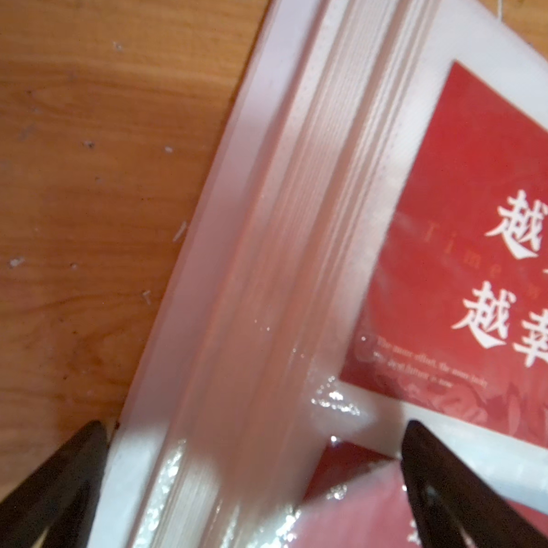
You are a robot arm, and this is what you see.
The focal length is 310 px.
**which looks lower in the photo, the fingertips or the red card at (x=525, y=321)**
In the photo, the fingertips appear lower than the red card at (x=525, y=321).

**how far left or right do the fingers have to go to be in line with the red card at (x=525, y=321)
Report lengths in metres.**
0.096 metres right.

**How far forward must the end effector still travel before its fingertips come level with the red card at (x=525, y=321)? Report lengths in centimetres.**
2.6 centimetres from the fingertips.

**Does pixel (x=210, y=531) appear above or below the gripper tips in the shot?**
Pixel (x=210, y=531) appears below the gripper tips in the shot.

